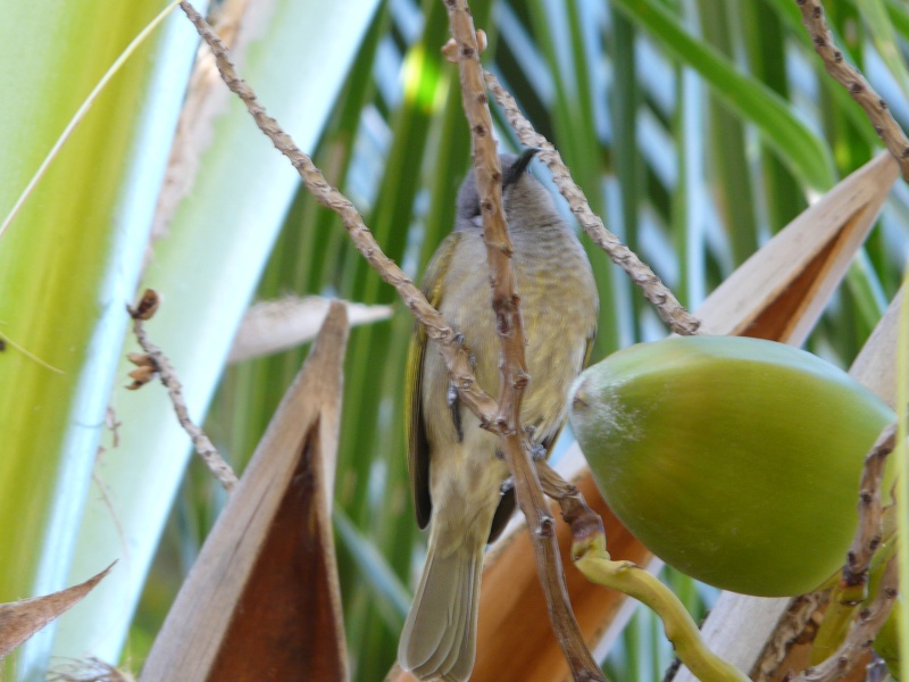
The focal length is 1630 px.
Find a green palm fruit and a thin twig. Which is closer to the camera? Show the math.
Green palm fruit: at (730, 457), depth ≈ 35.2 cm
Thin twig: at (594, 221), depth ≈ 45.4 cm
Comparison: 35.2 < 45.4
Closer to the camera: green palm fruit
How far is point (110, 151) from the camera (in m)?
0.438
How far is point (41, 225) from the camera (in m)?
0.431
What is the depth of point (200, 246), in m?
0.498
